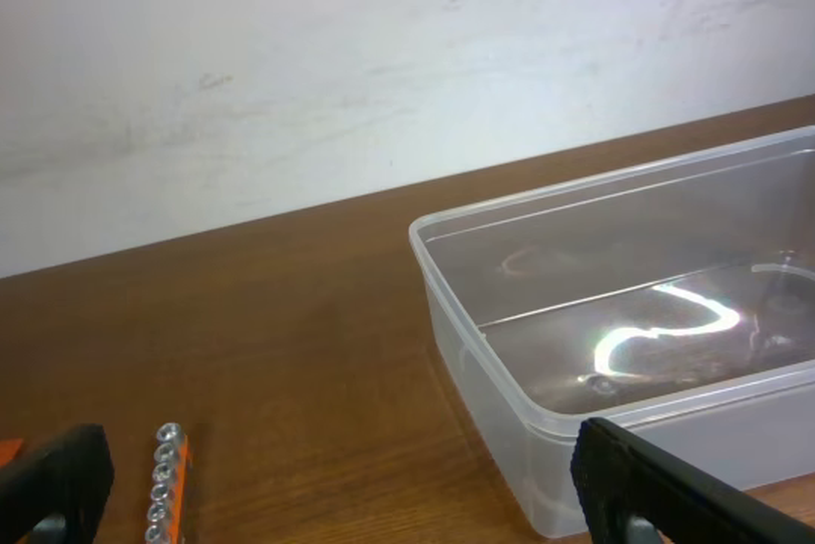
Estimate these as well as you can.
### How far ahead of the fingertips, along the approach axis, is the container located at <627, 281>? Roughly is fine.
26 cm.

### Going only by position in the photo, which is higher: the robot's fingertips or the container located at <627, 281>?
The container located at <627, 281>.

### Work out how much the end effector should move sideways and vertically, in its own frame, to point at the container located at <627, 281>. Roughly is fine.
Right by 22 cm, down by 10 cm.

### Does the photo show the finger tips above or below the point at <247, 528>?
Above.

